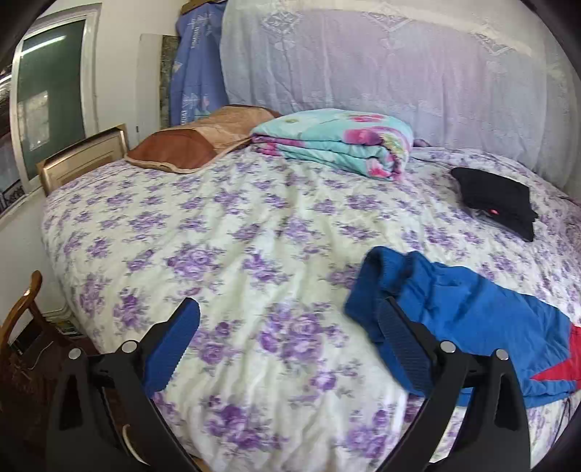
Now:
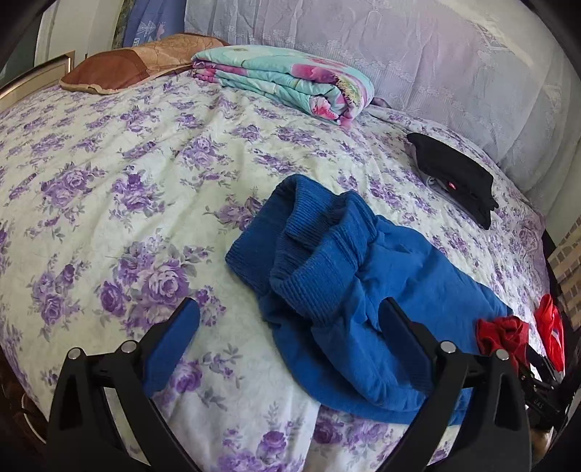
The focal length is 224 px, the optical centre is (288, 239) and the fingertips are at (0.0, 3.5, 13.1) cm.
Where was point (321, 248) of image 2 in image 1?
[401, 293]
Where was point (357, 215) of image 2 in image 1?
[421, 267]
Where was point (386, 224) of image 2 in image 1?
[441, 268]
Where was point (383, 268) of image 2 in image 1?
[441, 299]
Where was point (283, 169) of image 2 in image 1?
[362, 235]
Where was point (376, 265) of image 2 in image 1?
[436, 298]
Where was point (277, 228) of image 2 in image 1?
[372, 284]
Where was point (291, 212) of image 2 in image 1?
[379, 273]
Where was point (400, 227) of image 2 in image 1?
[451, 268]
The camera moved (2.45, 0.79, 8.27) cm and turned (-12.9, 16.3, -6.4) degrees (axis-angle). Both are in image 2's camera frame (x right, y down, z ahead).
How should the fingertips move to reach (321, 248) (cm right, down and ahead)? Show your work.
In image 1: (401, 293)
Lens distortion: too large to triangulate
Depth ~ 11.5 cm
Right of the camera = (x - centre x) * depth / focal length = (321 - 288) * 11.5 / 224 = 1.7 cm
Down from the camera = (y - centre y) * depth / focal length = (248 - 239) * 11.5 / 224 = 0.5 cm
From the fingertips = (right, down, depth) - fingertips = (1.7, 0.5, 11.5) - (0.0, 3.5, 13.1) = (1.7, -3.0, -1.6) cm
Between the fingers? no
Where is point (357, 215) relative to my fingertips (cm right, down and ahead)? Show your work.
In image 1: (421, 267)
Lens distortion: too large to triangulate
Depth ~ 14.4 cm
Right of the camera ~ 4.6 cm
Down from the camera ~ -1.6 cm
From the fingertips = (right, down, depth) - fingertips = (4.6, -1.6, 14.4) - (0.0, 3.5, 13.1) = (4.6, -5.1, 1.3) cm
Between the fingers? no
